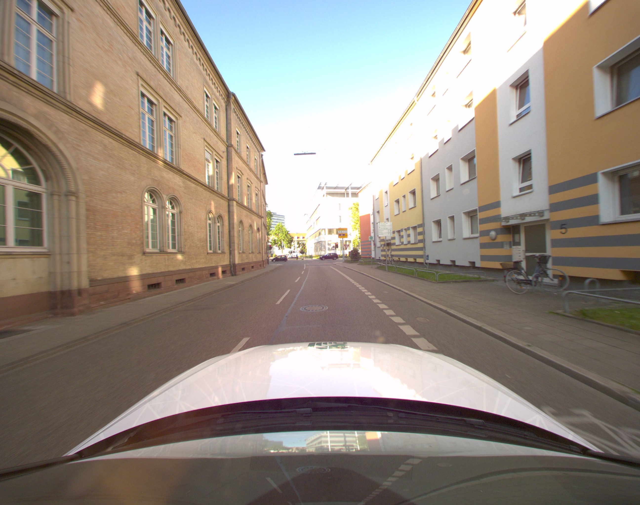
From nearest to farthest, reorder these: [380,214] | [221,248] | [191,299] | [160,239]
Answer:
[191,299], [160,239], [221,248], [380,214]

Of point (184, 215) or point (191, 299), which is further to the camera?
point (184, 215)

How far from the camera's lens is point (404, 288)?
937cm

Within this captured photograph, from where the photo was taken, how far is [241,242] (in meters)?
21.0

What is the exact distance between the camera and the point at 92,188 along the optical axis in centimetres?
742

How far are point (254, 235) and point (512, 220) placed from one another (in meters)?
21.0

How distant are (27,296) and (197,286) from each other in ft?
22.0

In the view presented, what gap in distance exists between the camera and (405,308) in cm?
637

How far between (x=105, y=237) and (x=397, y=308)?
9411 mm

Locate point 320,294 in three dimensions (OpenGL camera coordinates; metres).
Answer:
(-0.15, -1.56, -8.81)

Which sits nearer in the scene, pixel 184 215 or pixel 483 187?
pixel 483 187

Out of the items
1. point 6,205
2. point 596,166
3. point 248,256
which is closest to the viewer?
point 6,205

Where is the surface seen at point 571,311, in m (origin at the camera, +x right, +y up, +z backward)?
(5.00, -1.21, -4.84)

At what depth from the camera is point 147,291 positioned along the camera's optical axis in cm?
950

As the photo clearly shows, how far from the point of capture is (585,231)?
263 inches

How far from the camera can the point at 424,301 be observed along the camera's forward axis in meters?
7.24

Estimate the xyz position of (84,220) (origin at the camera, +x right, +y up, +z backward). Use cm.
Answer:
(-705, 88, -702)

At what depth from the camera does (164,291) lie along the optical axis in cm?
1043

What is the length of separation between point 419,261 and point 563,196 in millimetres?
11232

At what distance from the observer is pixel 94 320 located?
6.23m

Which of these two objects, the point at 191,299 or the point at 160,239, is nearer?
the point at 191,299

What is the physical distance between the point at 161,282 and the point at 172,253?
1.54 metres

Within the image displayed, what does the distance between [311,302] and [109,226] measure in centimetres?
719
